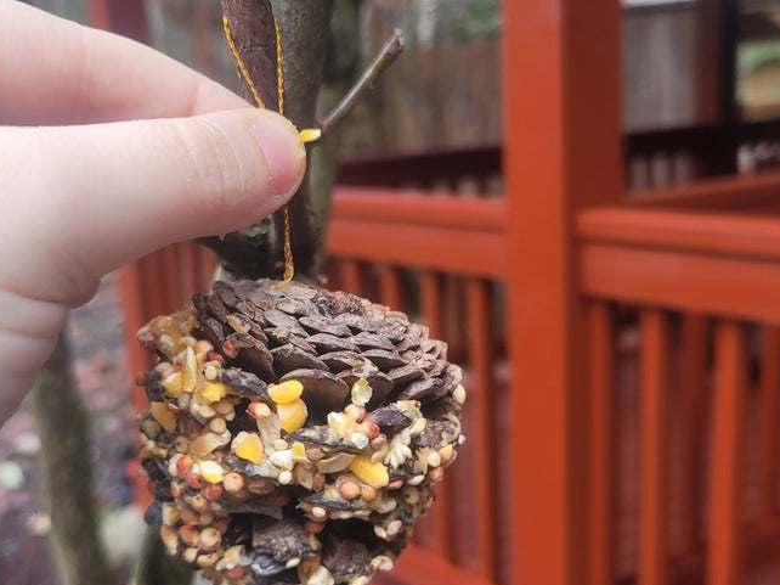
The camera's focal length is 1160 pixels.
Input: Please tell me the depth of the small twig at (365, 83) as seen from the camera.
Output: 25.4 cm
